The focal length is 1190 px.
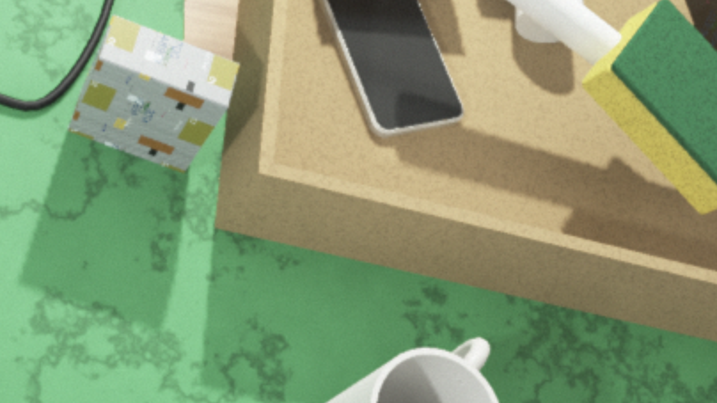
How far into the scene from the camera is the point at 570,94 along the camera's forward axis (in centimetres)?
83.0

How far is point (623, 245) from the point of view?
79.4 cm

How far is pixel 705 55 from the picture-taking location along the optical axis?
0.762 m

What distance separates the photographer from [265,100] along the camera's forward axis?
2.088 feet

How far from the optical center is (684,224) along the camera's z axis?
2.703 ft

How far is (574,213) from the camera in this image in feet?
2.586

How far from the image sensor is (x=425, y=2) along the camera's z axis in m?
0.810

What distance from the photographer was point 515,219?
0.766 m
